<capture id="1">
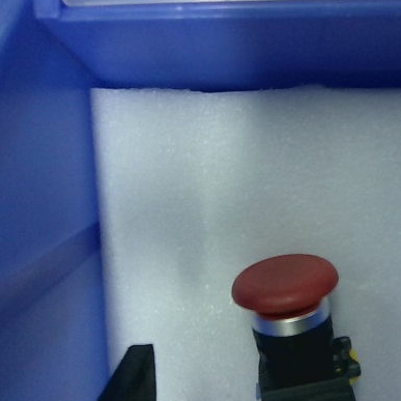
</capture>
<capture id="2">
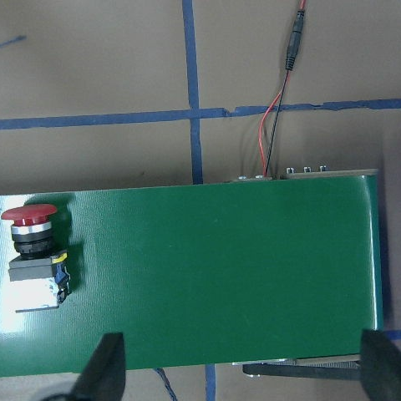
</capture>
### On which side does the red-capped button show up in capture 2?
left

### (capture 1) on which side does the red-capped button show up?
right

